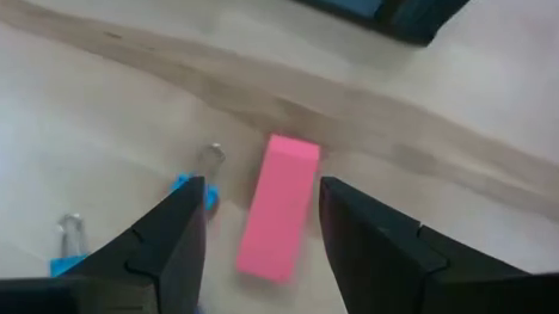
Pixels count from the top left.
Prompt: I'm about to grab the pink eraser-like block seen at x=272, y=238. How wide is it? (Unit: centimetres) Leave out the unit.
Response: 1.9

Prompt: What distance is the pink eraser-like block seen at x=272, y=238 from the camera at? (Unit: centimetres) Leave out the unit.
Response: 13.5

